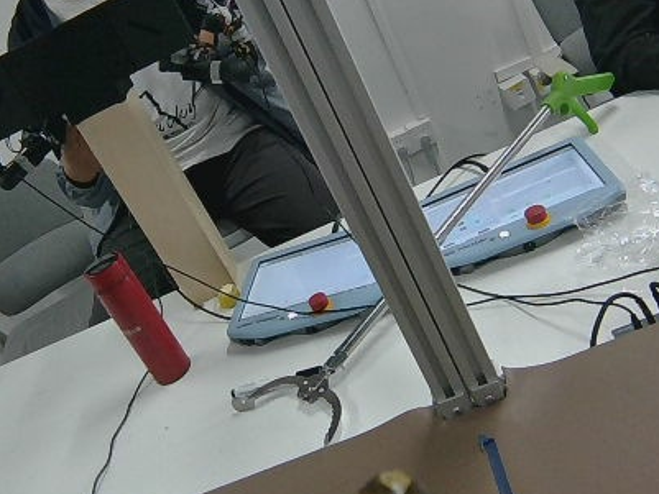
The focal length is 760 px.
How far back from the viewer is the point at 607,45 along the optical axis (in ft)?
4.475

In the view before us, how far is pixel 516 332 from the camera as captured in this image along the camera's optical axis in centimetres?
95.7

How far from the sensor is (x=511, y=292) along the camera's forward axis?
1025 mm

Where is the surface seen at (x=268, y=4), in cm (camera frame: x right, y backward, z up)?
(-4.4, -54.3, 17.7)

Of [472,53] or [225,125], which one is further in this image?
[472,53]

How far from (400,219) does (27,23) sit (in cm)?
135.7

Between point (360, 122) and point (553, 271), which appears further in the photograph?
point (553, 271)

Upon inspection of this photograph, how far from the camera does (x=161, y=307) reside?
143.9 cm

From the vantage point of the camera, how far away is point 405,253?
64.3 centimetres

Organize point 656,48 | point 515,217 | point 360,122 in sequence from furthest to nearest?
point 656,48
point 515,217
point 360,122

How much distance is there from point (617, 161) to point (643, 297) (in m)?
0.341

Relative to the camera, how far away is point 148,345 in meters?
1.174

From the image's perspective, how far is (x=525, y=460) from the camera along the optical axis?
2.180ft

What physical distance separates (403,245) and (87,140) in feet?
2.544

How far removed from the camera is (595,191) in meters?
1.085

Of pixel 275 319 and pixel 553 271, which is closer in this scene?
pixel 553 271

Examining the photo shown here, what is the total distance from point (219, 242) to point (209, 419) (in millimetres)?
391

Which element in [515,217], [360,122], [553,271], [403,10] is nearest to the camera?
[360,122]

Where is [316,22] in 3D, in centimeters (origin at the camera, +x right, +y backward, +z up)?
(-1.0, -55.3, 16.6)

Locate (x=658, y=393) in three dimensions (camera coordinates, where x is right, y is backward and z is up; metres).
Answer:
(0.276, -0.664, -0.122)

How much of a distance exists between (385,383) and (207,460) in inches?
10.10

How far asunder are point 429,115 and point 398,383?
1786 millimetres

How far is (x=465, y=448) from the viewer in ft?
2.301
